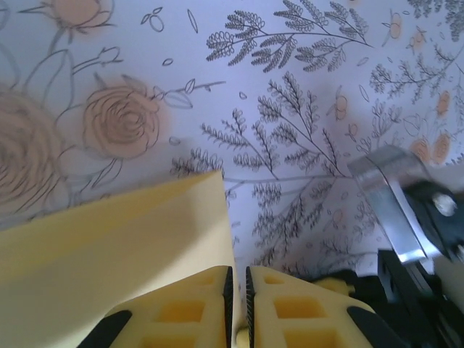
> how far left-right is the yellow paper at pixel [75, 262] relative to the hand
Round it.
left 0.06m
